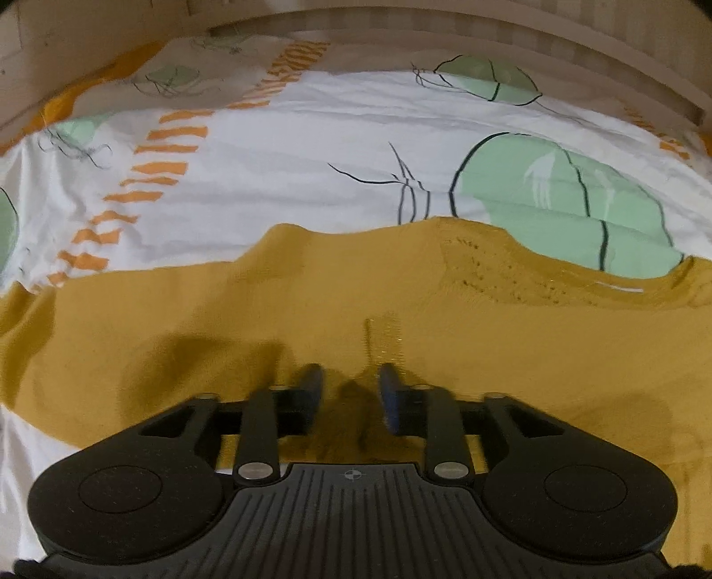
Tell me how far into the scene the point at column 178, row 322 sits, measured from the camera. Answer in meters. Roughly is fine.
0.15 m
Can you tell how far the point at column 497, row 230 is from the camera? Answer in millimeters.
208 mm
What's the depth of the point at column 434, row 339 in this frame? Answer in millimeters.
151 mm
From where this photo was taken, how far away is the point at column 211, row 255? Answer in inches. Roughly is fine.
8 in
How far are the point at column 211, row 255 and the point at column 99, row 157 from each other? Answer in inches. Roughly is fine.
12 in
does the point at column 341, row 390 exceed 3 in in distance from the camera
yes
